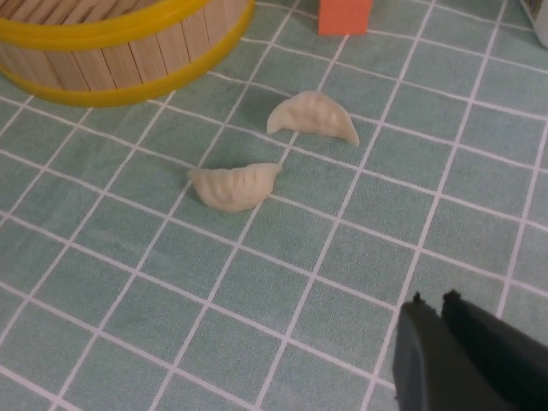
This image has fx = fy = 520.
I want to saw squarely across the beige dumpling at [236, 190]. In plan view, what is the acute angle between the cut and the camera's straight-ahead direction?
~4°
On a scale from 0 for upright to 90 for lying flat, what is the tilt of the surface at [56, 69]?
~3°
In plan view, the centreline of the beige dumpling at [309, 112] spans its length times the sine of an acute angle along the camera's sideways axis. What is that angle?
~76°
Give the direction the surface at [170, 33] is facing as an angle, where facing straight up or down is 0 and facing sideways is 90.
~88°
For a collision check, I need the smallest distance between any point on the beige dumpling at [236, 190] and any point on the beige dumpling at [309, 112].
~34 mm
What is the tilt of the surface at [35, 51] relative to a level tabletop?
~86°
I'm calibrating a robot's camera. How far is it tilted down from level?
~60°
